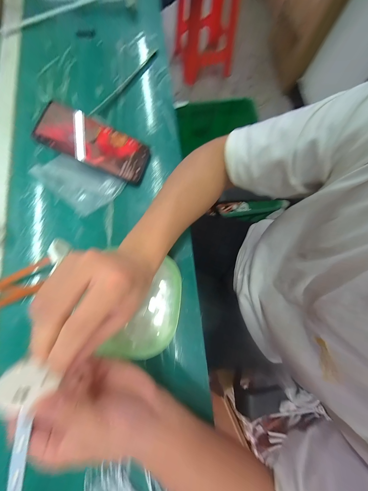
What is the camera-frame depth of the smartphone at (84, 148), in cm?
27.9
